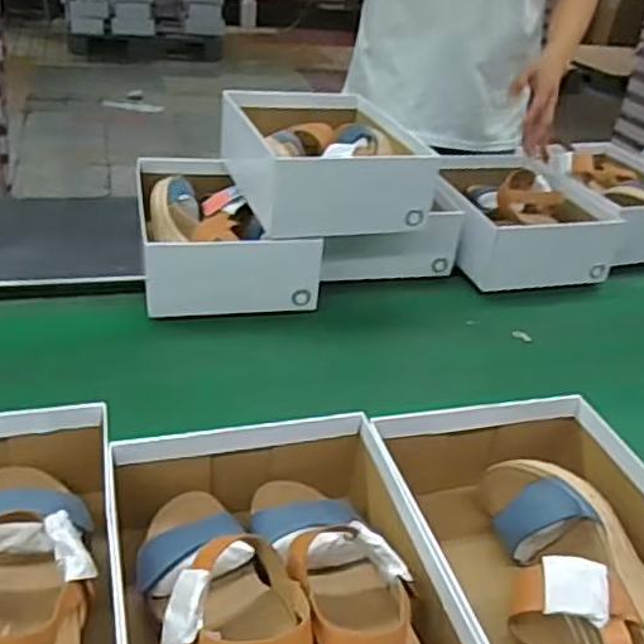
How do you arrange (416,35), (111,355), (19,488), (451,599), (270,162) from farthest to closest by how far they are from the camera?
1. (416,35)
2. (111,355)
3. (270,162)
4. (19,488)
5. (451,599)

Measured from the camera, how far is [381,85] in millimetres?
1401

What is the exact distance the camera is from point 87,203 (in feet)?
4.04

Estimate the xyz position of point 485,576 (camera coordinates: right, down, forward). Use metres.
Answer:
(0.152, 0.237, 0.663)

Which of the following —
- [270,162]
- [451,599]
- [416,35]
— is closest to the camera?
[451,599]

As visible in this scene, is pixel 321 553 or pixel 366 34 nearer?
pixel 321 553

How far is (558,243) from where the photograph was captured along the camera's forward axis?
1.13 m

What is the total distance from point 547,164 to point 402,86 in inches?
12.42

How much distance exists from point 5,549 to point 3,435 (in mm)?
100

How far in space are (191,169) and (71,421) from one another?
1.922 ft

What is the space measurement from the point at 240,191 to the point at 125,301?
23.7cm

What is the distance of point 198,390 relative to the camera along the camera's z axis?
1108 mm

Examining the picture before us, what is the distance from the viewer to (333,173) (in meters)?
0.96

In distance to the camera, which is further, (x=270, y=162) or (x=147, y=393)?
(x=147, y=393)

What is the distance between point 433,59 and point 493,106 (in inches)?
5.99

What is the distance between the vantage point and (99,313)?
1.02 meters

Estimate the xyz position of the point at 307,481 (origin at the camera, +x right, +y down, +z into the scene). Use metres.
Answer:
(-0.014, 0.153, 0.684)

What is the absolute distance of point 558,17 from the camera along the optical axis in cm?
135.7

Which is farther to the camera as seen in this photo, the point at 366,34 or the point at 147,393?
the point at 366,34

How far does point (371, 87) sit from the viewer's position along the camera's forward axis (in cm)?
142.2

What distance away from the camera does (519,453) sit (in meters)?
0.73

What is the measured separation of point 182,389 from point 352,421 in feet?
1.57

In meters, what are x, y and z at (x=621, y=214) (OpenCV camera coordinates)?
(0.497, -0.179, 1.181)
